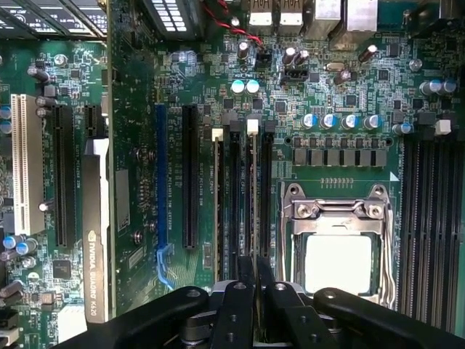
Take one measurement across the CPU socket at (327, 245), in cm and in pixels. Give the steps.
Real size ≈ 6.5 cm
Edges: (292, 245), (391, 245)
Size in pixels = 391 - 292 = 99 px
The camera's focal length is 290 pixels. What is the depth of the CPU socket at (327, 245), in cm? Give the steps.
Depth = focal length * real size / size in pixels = 290 * 6.5 / 99 = 19.0 cm
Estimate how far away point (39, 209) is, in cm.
18.0
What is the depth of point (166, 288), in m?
0.189
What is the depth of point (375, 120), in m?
0.178
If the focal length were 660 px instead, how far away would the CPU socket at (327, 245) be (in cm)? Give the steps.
Depth = focal length * real size / size in pixels = 660 * 6.5 / 99 = 43.3 cm
